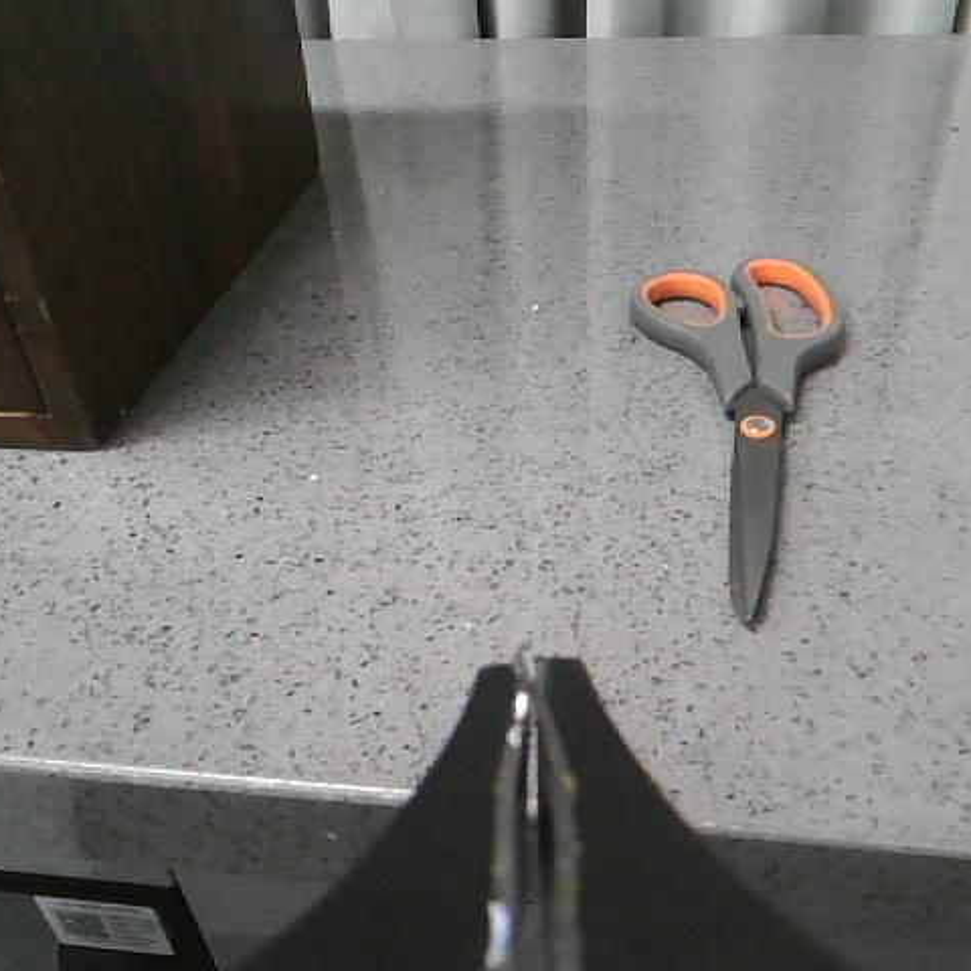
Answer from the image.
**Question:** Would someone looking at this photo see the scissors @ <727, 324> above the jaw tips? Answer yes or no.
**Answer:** Yes.

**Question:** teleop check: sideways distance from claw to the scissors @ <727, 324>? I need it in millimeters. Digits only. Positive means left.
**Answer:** -77

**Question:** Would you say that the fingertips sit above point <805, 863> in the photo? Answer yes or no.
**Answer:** Yes.

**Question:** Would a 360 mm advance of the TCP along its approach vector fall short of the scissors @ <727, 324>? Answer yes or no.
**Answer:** No.

